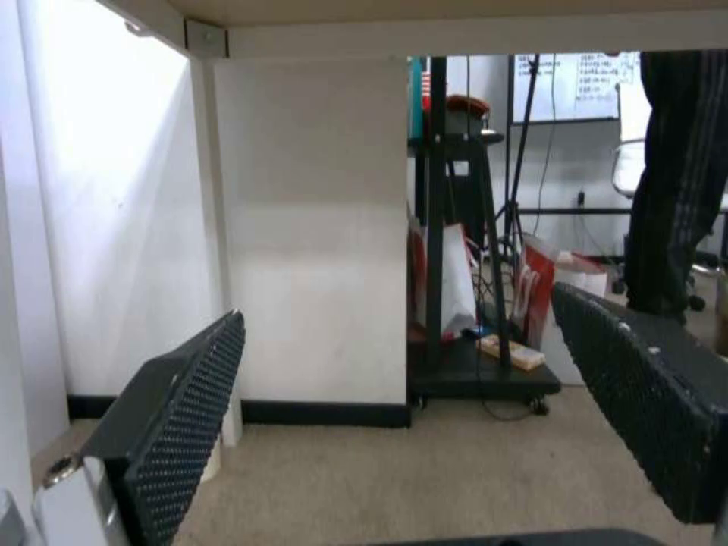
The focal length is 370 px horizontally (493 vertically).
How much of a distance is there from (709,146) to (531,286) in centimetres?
54.7

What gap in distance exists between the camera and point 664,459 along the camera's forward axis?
0.077 m

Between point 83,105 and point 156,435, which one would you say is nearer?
point 156,435

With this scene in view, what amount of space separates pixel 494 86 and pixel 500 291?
1.864m

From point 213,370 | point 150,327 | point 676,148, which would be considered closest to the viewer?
point 213,370

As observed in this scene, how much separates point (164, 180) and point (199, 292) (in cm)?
21.9

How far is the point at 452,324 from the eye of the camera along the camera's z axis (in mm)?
1154

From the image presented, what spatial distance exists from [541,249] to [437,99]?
0.568 meters

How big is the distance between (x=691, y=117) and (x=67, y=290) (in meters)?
1.722

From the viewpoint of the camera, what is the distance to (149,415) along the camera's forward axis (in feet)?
0.231

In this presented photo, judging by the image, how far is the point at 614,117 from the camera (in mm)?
2464

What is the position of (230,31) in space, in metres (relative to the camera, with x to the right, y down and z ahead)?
(-0.259, -0.367, 0.713)

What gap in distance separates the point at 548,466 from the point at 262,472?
24.96 inches

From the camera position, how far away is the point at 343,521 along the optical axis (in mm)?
699

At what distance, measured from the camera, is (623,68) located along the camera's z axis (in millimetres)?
2409

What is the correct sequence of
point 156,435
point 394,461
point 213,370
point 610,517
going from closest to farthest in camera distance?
point 156,435 < point 213,370 < point 610,517 < point 394,461

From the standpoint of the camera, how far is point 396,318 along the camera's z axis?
0.915m

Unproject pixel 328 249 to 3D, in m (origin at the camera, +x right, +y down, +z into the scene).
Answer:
(-0.083, -0.060, 0.894)

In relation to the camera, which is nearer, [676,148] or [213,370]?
[213,370]

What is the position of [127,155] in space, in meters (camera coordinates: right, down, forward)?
(-0.564, -0.231, 0.879)

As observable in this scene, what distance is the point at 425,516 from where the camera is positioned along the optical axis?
0.708 meters

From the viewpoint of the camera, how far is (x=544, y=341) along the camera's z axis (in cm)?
112.3
